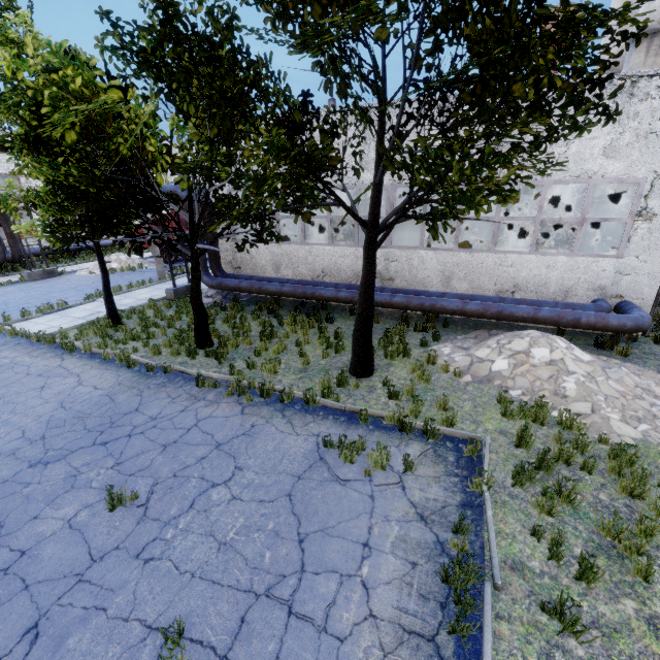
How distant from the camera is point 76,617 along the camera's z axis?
159 inches

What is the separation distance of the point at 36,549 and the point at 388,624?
508 cm

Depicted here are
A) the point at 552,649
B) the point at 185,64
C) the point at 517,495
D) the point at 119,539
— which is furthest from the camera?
the point at 185,64

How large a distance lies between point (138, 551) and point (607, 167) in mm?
15350

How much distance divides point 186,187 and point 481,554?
9385mm

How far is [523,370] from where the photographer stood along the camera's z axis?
868cm

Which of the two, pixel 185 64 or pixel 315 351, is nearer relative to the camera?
pixel 185 64

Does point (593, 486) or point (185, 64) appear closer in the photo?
point (593, 486)

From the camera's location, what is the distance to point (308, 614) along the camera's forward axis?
13.1ft

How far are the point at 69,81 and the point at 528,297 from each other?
46.6 ft

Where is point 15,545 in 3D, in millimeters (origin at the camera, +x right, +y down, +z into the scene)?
(-4657, 3189, 4895)

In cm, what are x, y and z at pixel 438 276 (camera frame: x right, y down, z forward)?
(447, -218, 1357)

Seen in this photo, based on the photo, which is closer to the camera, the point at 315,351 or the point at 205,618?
the point at 205,618

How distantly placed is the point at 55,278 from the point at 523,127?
26.9 metres

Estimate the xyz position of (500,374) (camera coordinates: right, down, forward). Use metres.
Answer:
(4.63, 1.22, 8.95)

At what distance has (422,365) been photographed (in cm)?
893

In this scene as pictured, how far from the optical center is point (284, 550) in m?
4.77

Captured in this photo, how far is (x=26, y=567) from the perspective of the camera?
459cm

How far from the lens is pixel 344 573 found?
4461mm

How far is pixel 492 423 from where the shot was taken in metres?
7.38

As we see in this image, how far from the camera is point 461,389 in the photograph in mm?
8688

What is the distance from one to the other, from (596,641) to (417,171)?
6.87 metres

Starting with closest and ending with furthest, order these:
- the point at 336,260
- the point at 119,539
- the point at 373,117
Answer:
the point at 119,539 < the point at 373,117 < the point at 336,260
